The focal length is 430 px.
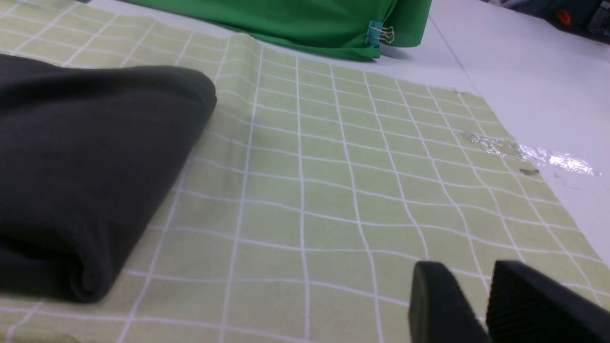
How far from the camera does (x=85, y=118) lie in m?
0.31

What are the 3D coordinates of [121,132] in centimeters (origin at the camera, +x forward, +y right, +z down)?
(30.6, -13.5, -3.3)

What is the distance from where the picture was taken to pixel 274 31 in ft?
2.05

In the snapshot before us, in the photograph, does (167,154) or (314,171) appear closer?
(167,154)

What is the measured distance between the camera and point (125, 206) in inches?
10.39

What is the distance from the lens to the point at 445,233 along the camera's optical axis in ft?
1.21

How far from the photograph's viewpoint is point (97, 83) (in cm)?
32.5

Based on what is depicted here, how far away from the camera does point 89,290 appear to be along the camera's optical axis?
0.24 meters

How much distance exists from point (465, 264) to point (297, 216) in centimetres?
13.9

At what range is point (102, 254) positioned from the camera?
0.794ft

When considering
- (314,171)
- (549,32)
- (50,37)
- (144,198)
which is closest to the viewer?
(144,198)

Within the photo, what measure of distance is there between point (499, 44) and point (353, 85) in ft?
1.71

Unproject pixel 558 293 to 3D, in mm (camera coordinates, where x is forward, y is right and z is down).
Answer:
(97, 55, 25)

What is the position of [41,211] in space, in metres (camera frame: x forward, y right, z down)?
(0.239, -0.150, 0.018)

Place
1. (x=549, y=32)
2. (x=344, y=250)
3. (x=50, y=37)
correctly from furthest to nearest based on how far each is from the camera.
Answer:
(x=549, y=32) → (x=50, y=37) → (x=344, y=250)

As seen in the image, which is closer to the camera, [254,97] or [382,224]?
[382,224]

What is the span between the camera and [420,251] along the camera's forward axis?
0.34 m

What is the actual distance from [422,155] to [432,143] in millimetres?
38

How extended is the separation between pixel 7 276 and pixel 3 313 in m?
0.02

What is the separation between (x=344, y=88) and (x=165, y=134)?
0.29 meters

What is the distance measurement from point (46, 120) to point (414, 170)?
0.32 metres

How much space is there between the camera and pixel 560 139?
0.60m

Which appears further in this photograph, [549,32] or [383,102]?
[549,32]
